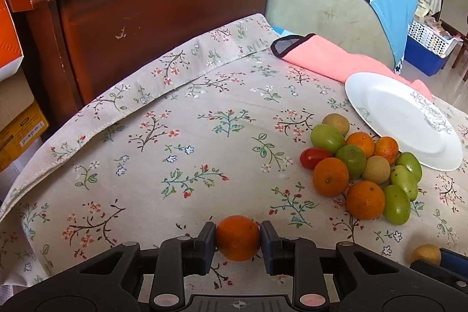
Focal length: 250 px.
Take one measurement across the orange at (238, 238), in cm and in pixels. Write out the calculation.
Real size ≈ 2.7 cm
Edge pixels: (238, 215), (238, 261)
Apparent size = 261 - 215 = 46 px
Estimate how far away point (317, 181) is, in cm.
19.6
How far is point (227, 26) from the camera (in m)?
0.363
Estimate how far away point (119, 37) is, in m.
0.230
